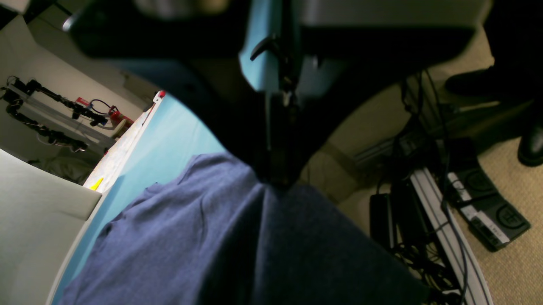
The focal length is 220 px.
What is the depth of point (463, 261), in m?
0.575
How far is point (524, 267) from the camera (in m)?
0.538
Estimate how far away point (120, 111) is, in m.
3.907
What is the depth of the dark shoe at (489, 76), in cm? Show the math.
Real size ≈ 10.1 cm
Opposite edges: (488, 96), (491, 66)
Size in the image = √((491 - 488)² + (96 - 66)²) = 30 px
Distance from the camera = focal length × real size / size in the image = 220 × 10.1 / 30 = 74.1 cm
